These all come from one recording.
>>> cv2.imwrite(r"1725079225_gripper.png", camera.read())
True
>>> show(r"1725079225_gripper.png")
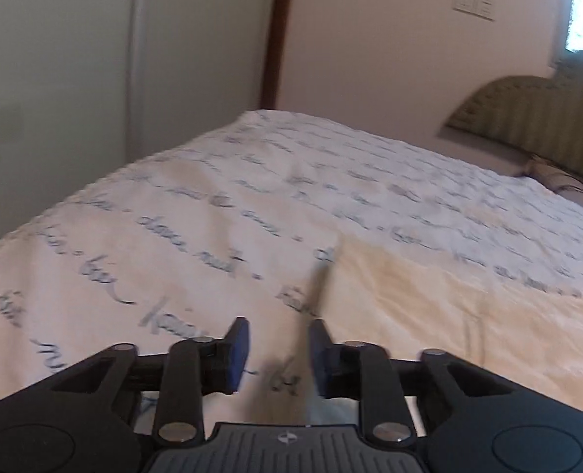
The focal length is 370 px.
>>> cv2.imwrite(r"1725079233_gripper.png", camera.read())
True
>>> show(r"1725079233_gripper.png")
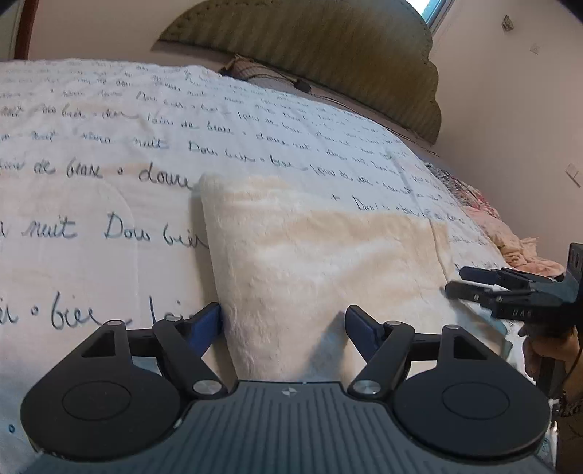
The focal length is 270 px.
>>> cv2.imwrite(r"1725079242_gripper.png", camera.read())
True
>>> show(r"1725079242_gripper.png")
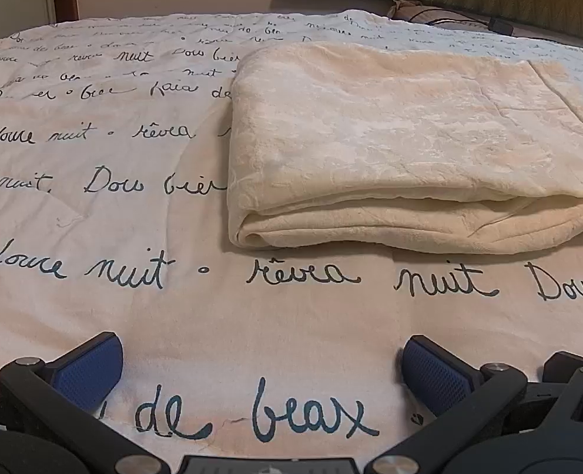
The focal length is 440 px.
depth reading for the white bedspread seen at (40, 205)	209 millimetres
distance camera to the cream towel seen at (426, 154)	203 millimetres
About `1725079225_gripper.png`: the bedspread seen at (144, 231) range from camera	281 millimetres
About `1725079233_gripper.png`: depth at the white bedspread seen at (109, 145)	213 millimetres
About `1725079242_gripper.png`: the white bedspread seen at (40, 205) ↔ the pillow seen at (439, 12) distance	1276 millimetres
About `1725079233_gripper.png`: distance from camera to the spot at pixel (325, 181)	345 millimetres
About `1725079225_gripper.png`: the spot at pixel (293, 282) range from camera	272 millimetres
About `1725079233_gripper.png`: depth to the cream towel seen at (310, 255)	180 millimetres
